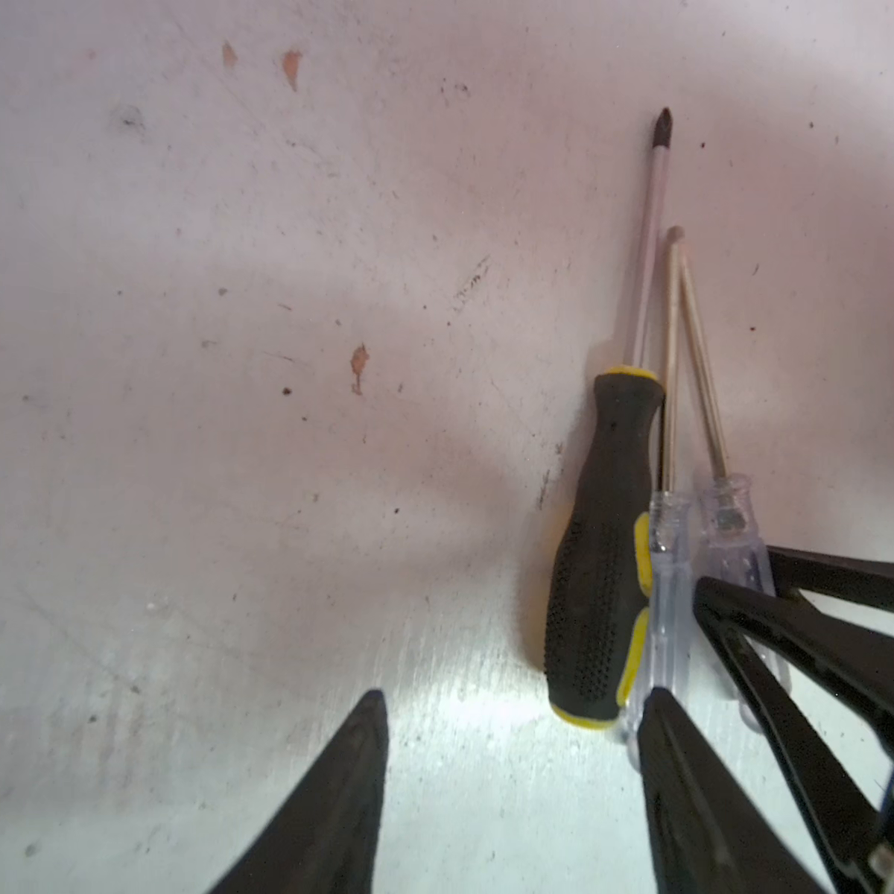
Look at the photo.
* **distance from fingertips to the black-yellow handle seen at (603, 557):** 4.3 cm
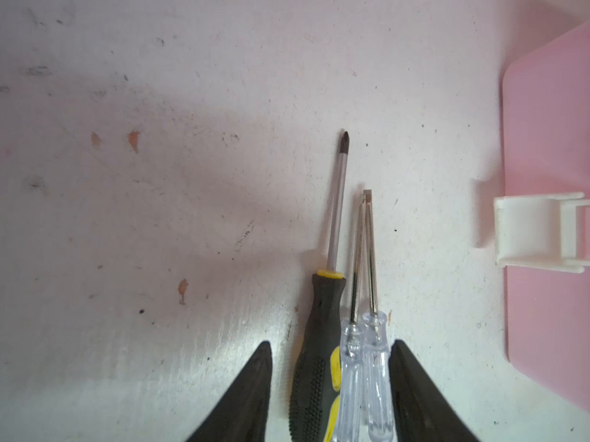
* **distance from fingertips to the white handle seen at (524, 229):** 16.8 cm
